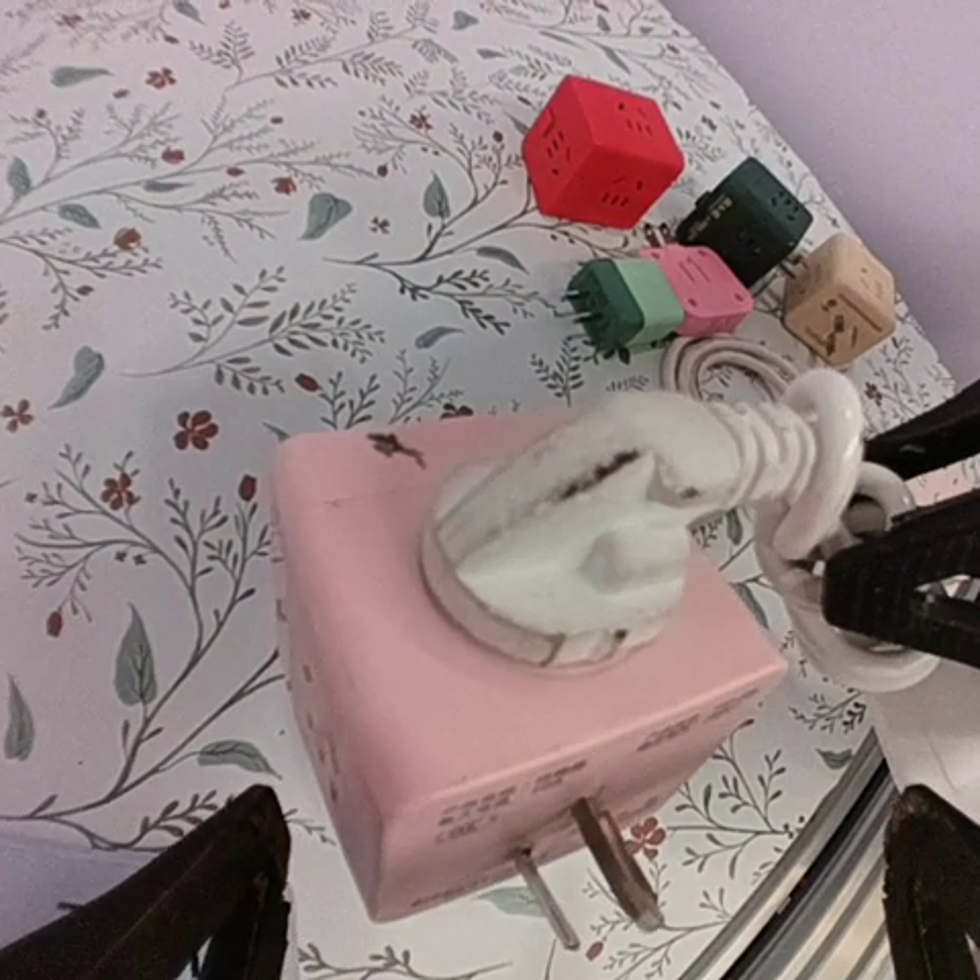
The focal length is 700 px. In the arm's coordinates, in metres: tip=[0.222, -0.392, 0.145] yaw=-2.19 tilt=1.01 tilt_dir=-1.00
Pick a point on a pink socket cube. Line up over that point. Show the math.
Pink socket cube: pixel (711, 295)
Where the gripper would land: (366, 811)
Offset right in the picture ≈ 0.143 m
Offset up in the picture ≈ 0.259 m
Picture right, in the arm's axes = (cos(yaw), sin(yaw)) = (cos(-2.19), sin(-2.19)) = (-0.580, -0.814)
Picture up, in the arm's axes = (-sin(yaw), cos(yaw)) = (0.814, -0.580)
Move = offset right × picture right + offset up × picture up = 0.143 × (-0.580, -0.814) + 0.259 × (0.814, -0.580) = (0.128, -0.267) m
Target = tip + move = (0.222, -0.392) + (0.128, -0.267) = (0.350, -0.659) m
Length of the move = √(0.128² + (-0.267)²) = 0.296 m
Lined up before the move (within 0.02 m)? 0.296 ≥ 0.02, so no
